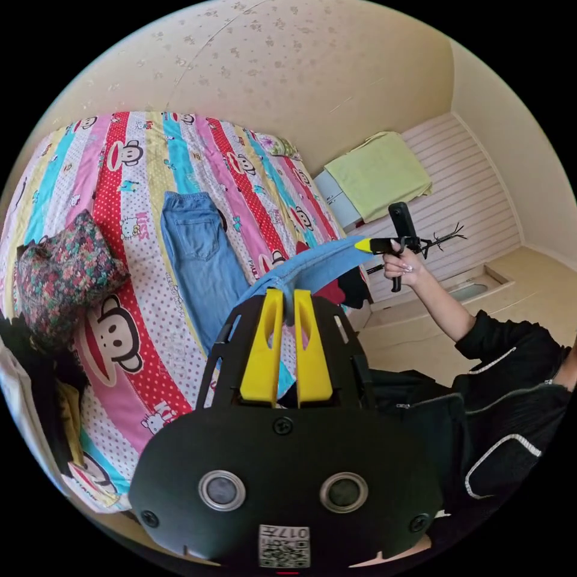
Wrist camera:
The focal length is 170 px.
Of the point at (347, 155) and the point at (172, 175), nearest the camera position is the point at (172, 175).
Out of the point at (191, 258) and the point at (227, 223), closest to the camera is the point at (191, 258).
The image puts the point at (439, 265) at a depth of sixty-nine inches.
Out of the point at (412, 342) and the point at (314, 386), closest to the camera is the point at (314, 386).
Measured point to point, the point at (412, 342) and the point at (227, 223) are sixty-two inches apart.
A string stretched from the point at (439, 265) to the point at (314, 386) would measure one hundred four inches.
